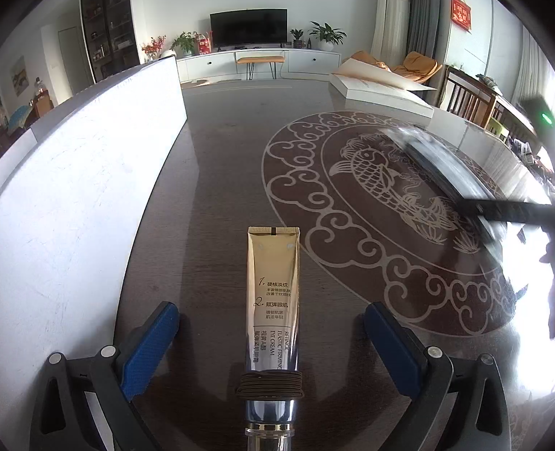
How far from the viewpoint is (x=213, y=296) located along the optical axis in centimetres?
11.9

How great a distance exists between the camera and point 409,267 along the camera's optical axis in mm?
133

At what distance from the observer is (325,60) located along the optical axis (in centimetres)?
212.4

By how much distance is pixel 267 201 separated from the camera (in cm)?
16.7

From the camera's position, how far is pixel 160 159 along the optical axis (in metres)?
0.196

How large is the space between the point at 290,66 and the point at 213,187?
108.35 inches

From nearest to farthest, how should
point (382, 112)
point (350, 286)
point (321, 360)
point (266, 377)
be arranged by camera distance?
point (266, 377) < point (321, 360) < point (350, 286) < point (382, 112)

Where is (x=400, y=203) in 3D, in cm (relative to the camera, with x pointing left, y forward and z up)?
(-10.6, 17.2, 2.1)

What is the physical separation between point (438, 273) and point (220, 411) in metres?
0.164

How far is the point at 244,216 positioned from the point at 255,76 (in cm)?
274.0

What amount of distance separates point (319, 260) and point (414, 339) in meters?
0.077

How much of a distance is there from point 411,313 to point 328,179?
125mm

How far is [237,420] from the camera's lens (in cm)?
7.6

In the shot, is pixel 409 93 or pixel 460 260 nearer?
pixel 460 260

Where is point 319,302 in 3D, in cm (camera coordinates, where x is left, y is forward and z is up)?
(-2.3, 11.8, -4.2)

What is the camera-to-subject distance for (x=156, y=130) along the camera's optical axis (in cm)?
18.4

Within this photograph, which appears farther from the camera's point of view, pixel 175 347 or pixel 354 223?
pixel 354 223

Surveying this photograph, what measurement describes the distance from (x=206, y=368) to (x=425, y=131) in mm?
422

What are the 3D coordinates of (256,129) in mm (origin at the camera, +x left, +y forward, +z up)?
(24, 247, 114)

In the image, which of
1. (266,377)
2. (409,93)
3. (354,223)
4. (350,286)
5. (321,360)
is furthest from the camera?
(409,93)

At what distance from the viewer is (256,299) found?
0.280ft

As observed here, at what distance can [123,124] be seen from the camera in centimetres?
12.4

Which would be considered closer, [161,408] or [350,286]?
[161,408]
